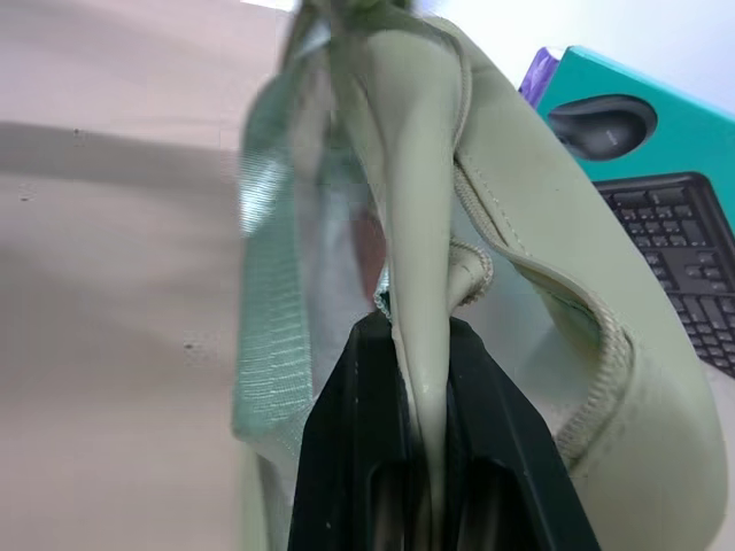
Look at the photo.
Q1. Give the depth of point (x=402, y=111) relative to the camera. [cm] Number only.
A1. 9.8

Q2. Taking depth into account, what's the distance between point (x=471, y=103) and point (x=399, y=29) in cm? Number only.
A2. 2.6

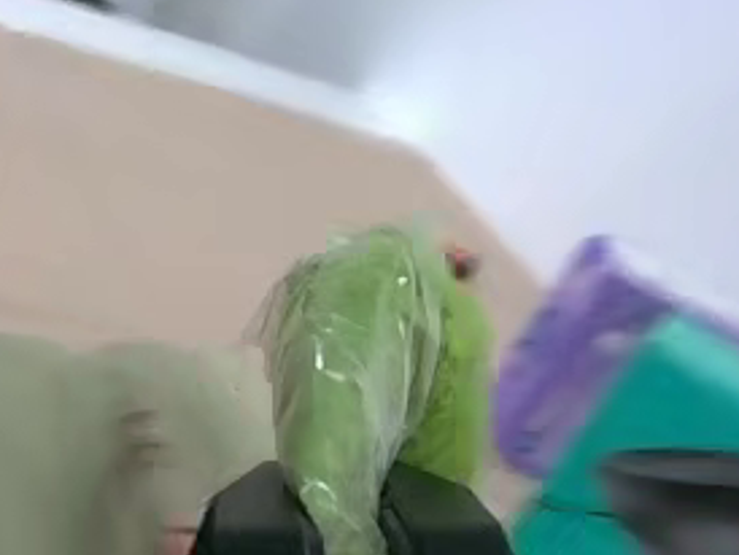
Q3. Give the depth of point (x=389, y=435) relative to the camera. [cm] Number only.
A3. 8.9

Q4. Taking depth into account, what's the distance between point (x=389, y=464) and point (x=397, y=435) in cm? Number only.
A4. 0.3

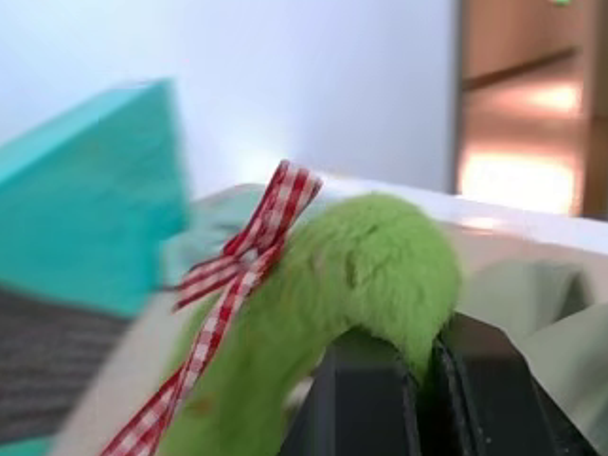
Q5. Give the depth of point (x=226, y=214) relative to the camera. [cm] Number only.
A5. 71.0

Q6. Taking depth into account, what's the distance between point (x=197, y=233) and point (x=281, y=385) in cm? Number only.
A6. 57.7

